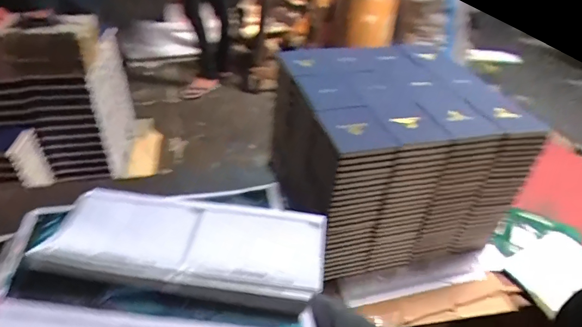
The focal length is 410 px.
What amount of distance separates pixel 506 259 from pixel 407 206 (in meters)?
0.449

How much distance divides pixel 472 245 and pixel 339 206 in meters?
0.542

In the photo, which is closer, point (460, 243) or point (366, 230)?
point (366, 230)

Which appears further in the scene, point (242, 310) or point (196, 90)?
point (196, 90)

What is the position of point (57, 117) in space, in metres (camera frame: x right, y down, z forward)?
(-0.814, -0.160, 1.429)

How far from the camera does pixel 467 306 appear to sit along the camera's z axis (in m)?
1.202

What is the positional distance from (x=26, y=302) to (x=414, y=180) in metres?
0.921

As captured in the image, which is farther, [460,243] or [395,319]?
[460,243]

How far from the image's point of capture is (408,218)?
119.9 cm

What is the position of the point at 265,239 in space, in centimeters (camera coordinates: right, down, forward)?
(-3.3, 9.8, 52.6)

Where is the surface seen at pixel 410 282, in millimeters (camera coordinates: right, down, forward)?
(363, 363, 1246)

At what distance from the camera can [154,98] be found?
254.2cm

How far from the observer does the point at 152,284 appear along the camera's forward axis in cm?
43.7

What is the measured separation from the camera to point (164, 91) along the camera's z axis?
2.522 meters

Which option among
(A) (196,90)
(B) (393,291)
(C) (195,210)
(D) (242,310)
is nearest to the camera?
(D) (242,310)

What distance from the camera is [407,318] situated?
1158 mm

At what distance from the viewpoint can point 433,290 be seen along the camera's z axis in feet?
4.050

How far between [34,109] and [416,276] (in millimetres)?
1388

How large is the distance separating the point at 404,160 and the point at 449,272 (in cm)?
48.0

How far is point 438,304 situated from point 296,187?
559 mm

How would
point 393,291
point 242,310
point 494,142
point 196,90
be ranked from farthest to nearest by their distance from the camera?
point 196,90 → point 393,291 → point 494,142 → point 242,310

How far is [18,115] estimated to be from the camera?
142.5 cm

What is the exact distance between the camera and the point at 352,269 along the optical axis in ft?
4.139
